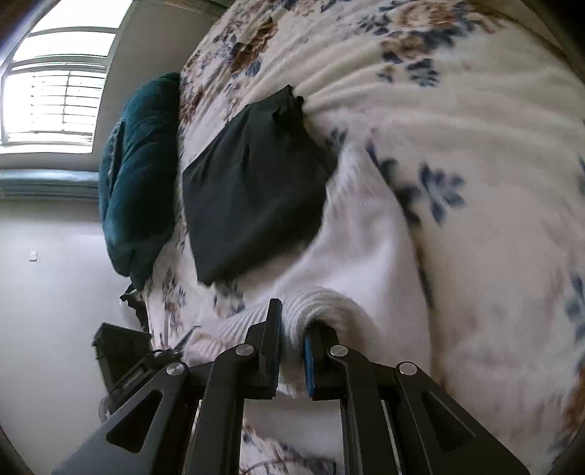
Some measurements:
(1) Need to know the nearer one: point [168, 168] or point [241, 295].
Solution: point [241, 295]
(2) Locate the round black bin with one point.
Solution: round black bin not visible
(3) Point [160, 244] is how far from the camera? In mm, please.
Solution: 704 mm
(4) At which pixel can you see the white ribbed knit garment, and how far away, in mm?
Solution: [366, 256], 194 mm
